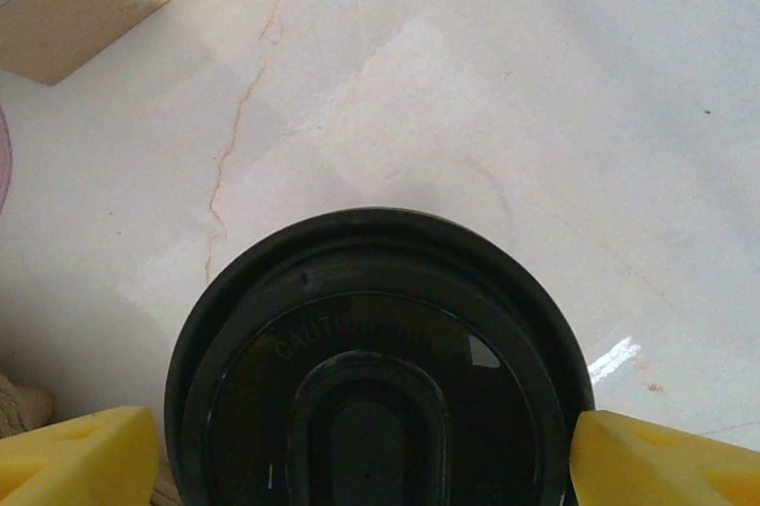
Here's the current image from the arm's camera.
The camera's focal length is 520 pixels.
Hey, can you tell whether the brown cardboard carrier at 84,4 is left or right of the gripper in this picture?
left
The black lid at 379,388 is fixed in place. Closer to the camera or farther from it: which way does the brown cardboard carrier at 84,4 have to go to reach it?
closer
To get the black lid at 379,388 over to the brown cardboard carrier at 84,4, would it have to go right or left in the image?
left
Which vertical direction in the frame moves the gripper away from the brown cardboard carrier at 84,4?
down
